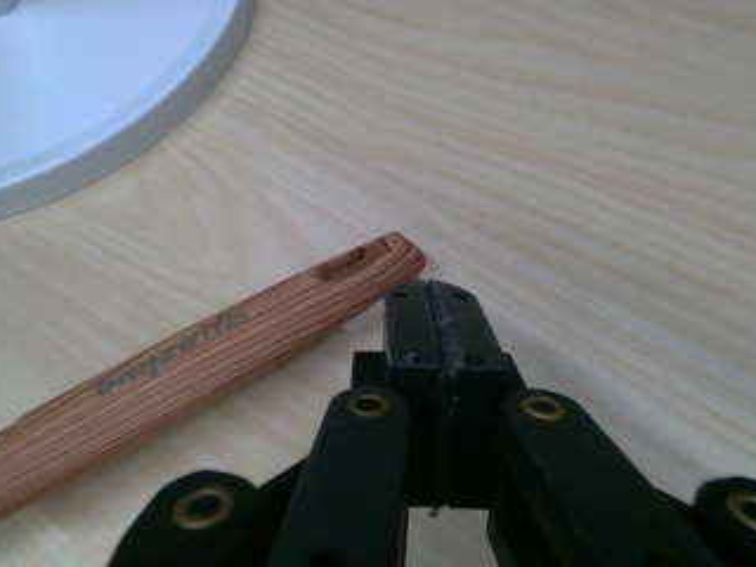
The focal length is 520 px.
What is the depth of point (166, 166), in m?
0.179
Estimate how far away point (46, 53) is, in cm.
19.5
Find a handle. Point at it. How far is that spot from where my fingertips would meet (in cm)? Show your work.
Where the fingertips would meet: pixel (415, 313), depth ~ 11.2 cm
Handle: pixel (133, 400), depth ~ 12.2 cm
Ahead = object depth - fingertip depth = 12.2 - 11.2 = 1.0 cm
Right of the fingertips ~ -6.6 cm
Down from the fingertips ~ 2.1 cm
Distance = sqrt(ahead**2 + right**2 + down**2) = sqrt(1.0**2 + (-6.6)**2 + 2.1**2) = 7.0 cm
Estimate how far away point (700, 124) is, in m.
0.168
